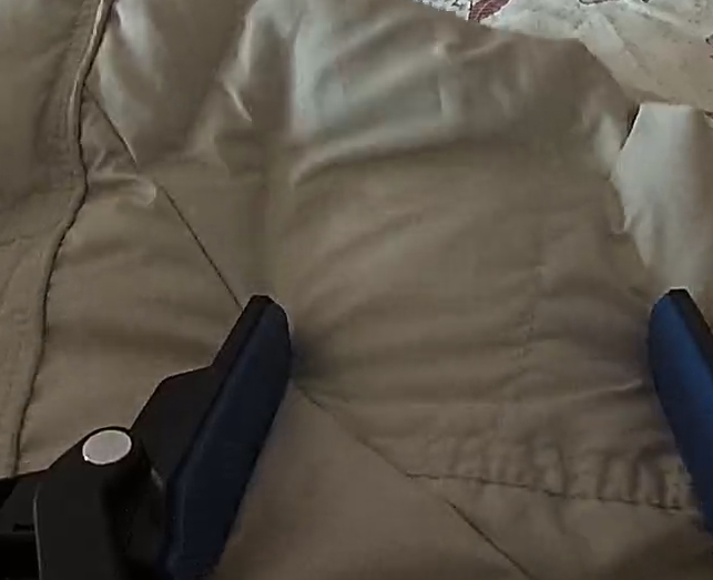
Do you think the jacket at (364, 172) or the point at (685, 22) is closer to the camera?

jacket at (364, 172)

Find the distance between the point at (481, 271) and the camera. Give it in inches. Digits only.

4.1

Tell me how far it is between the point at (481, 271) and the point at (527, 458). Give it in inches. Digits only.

1.2

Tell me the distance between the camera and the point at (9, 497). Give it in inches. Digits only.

3.1

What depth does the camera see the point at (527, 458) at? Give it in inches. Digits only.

3.8

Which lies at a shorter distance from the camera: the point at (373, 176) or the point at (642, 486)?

point at (642, 486)

